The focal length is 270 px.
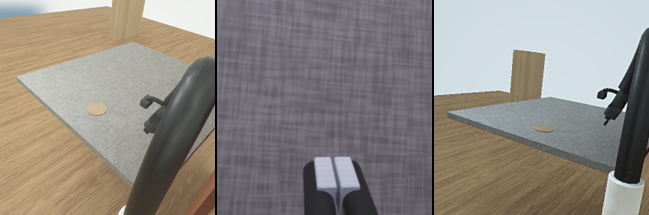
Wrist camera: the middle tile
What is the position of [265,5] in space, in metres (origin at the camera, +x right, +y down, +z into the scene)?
(-0.041, -0.071, 0.180)

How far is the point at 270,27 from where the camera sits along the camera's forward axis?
0.591 ft

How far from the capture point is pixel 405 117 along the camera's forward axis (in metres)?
0.200

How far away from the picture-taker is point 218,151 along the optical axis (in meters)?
0.170

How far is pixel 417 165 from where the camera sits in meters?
0.201

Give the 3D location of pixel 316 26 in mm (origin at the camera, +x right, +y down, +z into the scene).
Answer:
(-6, -58, 187)

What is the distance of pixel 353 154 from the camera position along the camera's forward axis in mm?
191

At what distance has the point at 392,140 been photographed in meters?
0.197

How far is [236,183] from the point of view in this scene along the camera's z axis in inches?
6.79

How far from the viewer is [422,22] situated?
0.675 ft

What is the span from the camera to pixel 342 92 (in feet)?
0.624
